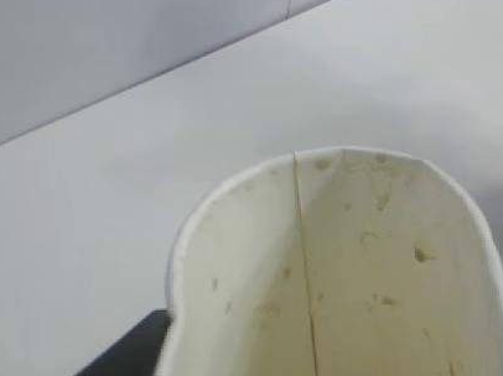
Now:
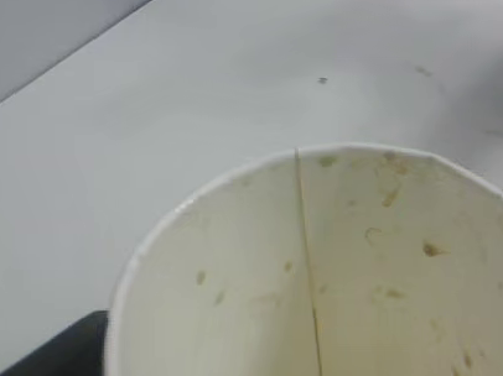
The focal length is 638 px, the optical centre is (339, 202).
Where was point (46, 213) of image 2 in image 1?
[52, 245]
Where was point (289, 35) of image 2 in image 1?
[299, 125]
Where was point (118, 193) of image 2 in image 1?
[121, 240]
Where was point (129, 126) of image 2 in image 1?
[142, 179]
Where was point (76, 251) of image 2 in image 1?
[73, 287]
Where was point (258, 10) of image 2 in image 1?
[275, 96]
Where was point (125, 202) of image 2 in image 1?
[127, 249]
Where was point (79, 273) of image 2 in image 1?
[73, 308]
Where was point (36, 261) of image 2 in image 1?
[35, 289]
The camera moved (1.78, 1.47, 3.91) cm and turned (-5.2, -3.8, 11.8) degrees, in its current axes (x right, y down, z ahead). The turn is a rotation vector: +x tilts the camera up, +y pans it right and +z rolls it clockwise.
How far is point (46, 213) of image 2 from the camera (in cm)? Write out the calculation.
Match in image 1: (52, 245)
Lens distortion: small
With the camera's turn undone = (52, 245) rotated by (5.2, 3.8, -11.8) degrees = (111, 239)
Parallax in x = 111 − 46 = 65 px
Pixels from centre = 111 − 339 = -228 px
Depth = (focal length × move right − pixels from centre × move ahead) ÷ parallax = (638 × 1.78 − (-228) × 3.91) ÷ 65 = (1135.64 − (-891.48)) ÷ 65 = 2027.12 ÷ 65 = 31.2 cm
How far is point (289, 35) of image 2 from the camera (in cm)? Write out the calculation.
Match in image 1: (299, 125)
Lens distortion: small
With the camera's turn undone = (299, 125) rotated by (5.2, 3.8, -11.8) degrees = (320, 72)
Parallax in y = 72 − 35 = 37 px
Pixels from centre = 72 − 202 = -130 px
Depth = (focal length × move down − pixels from centre × move ahead) ÷ parallax = (638 × 1.47 − (-130) × 3.91) ÷ 37 = (937.86 − (-508.3)) ÷ 37 = 1446.16 ÷ 37 = 39.1 cm
